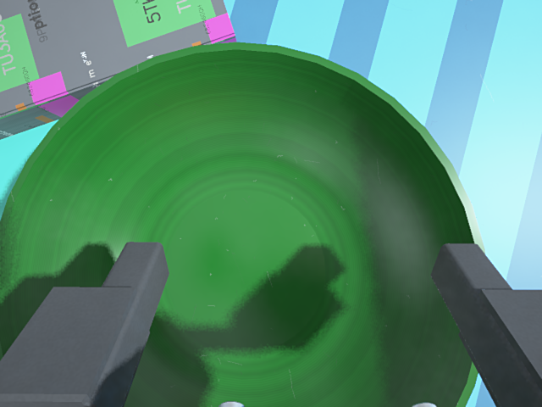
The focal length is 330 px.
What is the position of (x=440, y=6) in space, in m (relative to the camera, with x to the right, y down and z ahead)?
(0.089, -0.104, 0.175)

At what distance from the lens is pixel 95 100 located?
0.131 metres

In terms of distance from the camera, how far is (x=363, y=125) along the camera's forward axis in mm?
138

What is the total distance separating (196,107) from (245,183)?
4.3cm

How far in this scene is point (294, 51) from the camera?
0.417 ft

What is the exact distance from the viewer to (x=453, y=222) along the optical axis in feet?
0.413

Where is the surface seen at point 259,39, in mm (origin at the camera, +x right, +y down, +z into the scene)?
(-6, -88, 179)

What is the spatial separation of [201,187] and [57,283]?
0.250 ft

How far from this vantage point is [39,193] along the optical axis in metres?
0.135

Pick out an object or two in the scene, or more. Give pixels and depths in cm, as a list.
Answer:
- bowl (252, 231): 16.7 cm

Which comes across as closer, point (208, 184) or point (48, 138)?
point (48, 138)

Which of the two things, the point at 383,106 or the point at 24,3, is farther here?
the point at 24,3

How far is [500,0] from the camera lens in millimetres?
174

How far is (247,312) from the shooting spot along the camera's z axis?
0.540ft

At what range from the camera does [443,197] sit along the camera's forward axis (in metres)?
0.127

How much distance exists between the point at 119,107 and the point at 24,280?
0.081 m

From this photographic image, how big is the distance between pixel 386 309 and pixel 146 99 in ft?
0.456
